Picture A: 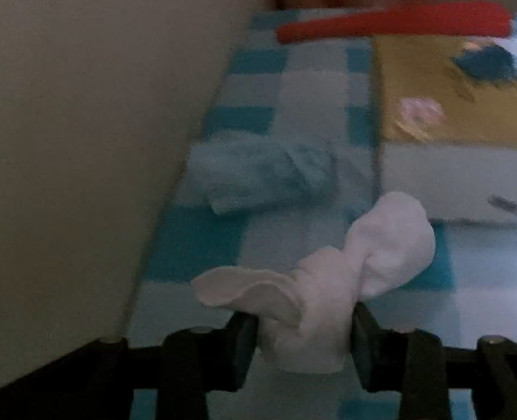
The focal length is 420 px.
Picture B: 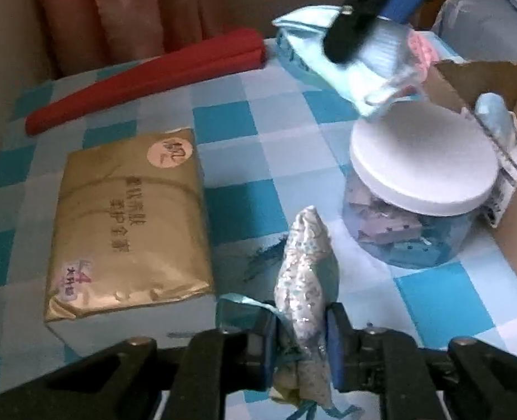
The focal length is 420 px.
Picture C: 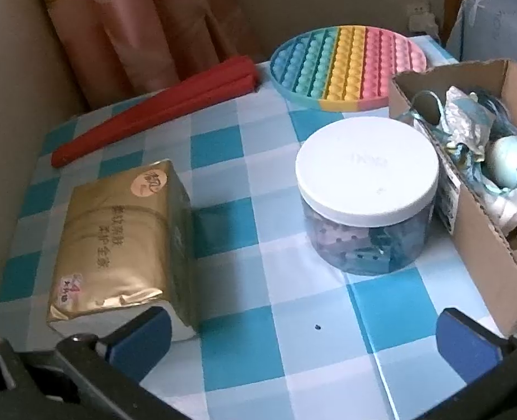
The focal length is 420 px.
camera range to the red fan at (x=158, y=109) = 48.0 cm.
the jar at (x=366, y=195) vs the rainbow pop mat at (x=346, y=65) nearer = The jar.
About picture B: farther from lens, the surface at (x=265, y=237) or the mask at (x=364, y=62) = The surface at (x=265, y=237).
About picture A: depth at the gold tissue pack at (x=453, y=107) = 18.9 cm.
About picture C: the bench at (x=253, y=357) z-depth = 27.0 cm.
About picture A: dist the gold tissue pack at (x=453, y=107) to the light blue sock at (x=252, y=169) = 11.1 cm.
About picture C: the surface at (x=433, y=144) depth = 27.8 cm.
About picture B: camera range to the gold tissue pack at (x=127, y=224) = 22.6 cm.
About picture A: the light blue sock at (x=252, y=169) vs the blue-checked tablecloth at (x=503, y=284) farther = The light blue sock.
